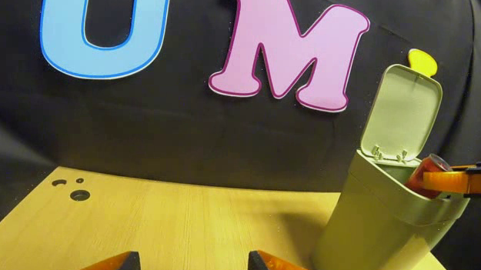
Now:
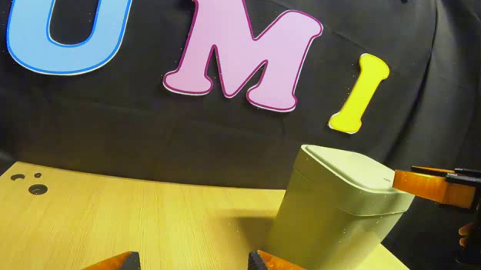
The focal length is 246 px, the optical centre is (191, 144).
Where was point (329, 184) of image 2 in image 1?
[382, 188]
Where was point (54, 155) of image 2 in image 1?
[97, 160]
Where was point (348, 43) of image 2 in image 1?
[395, 38]
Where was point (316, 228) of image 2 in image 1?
[369, 239]
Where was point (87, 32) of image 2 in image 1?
[125, 34]
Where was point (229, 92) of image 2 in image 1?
[278, 93]
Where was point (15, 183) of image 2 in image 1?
[56, 189]
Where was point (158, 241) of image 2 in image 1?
[204, 247]
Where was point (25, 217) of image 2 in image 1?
[66, 223]
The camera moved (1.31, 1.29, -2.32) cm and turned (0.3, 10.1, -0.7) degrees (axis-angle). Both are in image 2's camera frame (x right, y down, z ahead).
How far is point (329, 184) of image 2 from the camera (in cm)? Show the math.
Match in image 1: (382, 188)
Lens distortion: too large to triangulate
Depth by eye ≈ 33.6 cm
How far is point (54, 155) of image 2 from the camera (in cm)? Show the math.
Match in image 1: (97, 160)
Lens distortion: too large to triangulate
Depth by eye ≈ 59.7 cm
